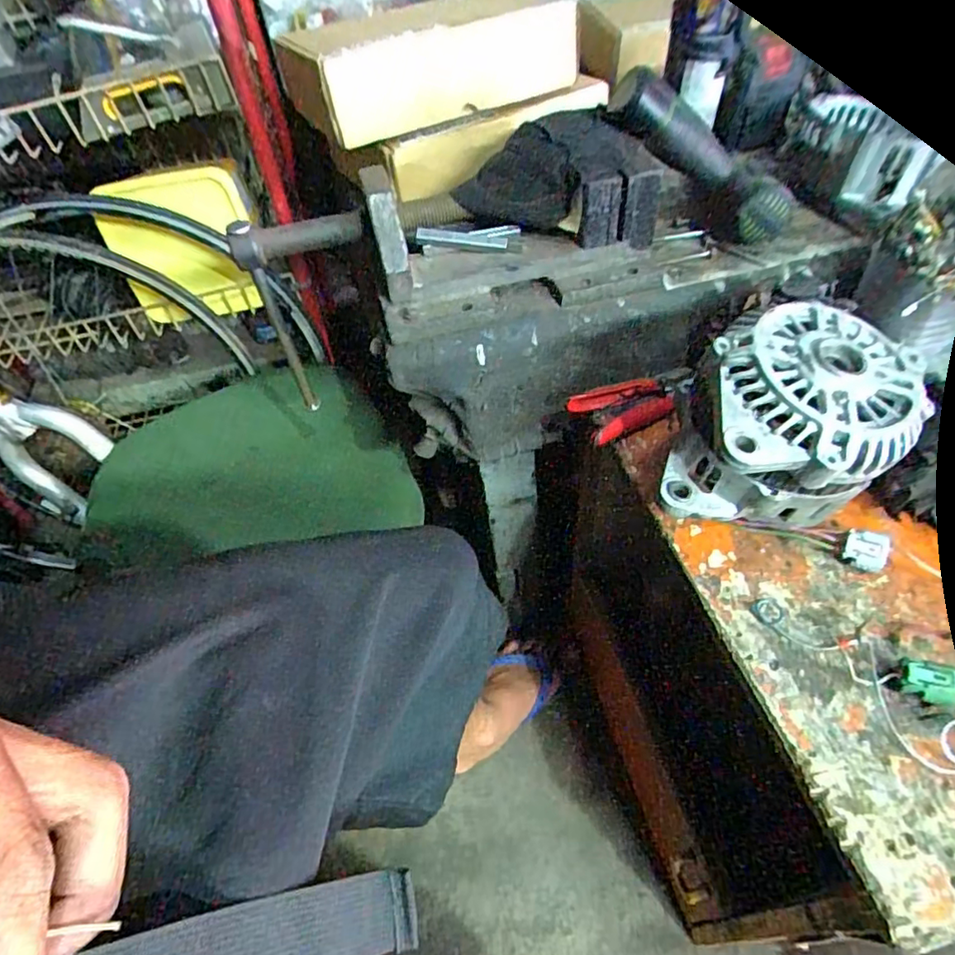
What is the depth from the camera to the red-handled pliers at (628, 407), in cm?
53.4
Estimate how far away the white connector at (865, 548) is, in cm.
41.9
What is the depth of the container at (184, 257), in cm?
81.5
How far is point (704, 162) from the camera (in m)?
0.498
